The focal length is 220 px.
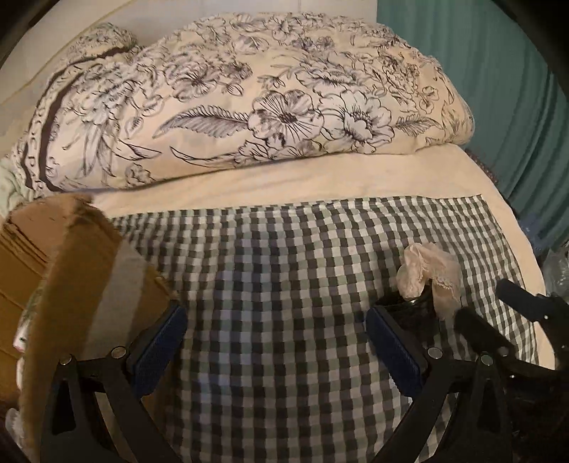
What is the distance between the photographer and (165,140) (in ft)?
0.827

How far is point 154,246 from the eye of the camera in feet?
0.789

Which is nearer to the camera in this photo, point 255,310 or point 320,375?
point 320,375

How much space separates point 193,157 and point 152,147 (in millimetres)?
66

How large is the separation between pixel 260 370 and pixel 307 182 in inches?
9.44

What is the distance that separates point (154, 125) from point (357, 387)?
38.6cm

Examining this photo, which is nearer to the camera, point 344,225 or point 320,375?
point 320,375

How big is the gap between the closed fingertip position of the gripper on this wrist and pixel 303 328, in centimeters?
7.4

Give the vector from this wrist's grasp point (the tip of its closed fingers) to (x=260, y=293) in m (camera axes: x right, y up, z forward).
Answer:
(-0.014, -0.012, 0.077)

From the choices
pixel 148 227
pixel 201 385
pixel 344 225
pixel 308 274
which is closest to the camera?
pixel 201 385

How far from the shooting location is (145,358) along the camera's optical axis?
6.4 centimetres

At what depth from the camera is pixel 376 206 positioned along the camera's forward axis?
247 mm

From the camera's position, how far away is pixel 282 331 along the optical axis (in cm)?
18.6

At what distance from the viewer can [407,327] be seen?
0.478ft

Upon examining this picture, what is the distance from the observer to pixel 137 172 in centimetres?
27.5

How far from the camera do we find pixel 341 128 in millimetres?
279

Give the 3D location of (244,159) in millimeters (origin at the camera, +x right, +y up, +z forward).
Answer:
(-44, 121, 294)

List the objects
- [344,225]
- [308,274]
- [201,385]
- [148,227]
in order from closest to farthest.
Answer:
[201,385] → [308,274] → [344,225] → [148,227]

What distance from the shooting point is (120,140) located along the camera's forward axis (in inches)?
9.39

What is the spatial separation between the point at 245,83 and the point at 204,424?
15.83 inches

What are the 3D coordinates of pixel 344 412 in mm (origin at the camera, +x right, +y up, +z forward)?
(58, -142, 139)

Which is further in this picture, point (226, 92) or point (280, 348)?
point (226, 92)

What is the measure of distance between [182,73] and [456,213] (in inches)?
17.69

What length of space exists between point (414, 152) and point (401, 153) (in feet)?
0.114

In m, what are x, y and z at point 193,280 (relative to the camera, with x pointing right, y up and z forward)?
(-0.086, -0.038, 0.216)

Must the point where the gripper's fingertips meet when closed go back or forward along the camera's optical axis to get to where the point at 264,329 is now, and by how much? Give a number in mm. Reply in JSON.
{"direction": "forward", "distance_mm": 57}

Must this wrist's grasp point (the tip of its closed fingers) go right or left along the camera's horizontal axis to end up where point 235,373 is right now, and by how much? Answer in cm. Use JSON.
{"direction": "left", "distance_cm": 3.4}
